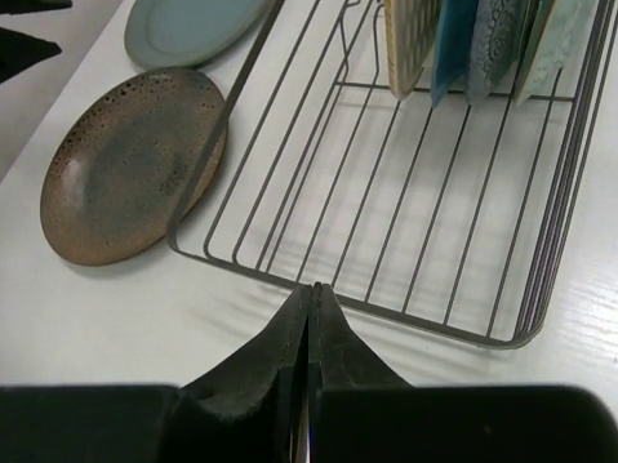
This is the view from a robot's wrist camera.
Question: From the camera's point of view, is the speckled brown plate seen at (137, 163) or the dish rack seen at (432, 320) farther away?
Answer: speckled brown plate

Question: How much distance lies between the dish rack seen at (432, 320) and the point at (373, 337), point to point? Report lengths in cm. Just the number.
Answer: 4.6

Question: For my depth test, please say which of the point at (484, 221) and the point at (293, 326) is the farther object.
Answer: point at (484, 221)

